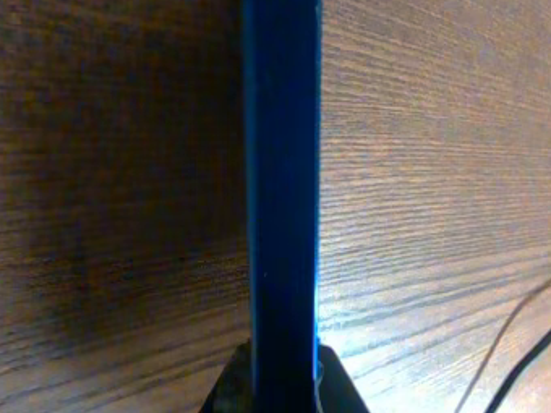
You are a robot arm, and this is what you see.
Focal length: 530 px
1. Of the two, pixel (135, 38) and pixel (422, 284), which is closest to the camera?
pixel (135, 38)
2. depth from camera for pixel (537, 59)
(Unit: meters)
approx. 0.218 m
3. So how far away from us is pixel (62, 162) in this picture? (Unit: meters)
approx. 0.096 m
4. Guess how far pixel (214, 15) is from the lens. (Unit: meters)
approx. 0.109 m
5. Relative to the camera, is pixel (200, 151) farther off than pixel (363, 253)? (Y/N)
N
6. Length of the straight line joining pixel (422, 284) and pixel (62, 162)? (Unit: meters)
approx. 0.143 m
